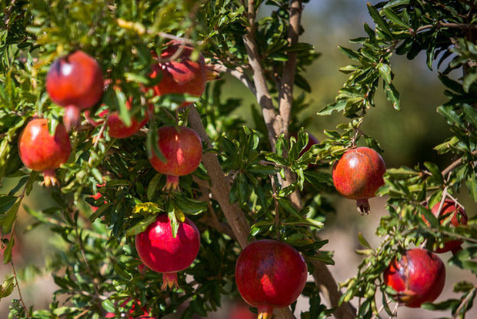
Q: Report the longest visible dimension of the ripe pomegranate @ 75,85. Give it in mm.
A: ~96 mm
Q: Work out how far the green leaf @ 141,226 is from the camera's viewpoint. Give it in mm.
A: ~1177 mm
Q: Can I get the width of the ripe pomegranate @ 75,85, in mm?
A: ~69 mm
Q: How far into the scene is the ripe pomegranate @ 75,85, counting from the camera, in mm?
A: ~917 mm
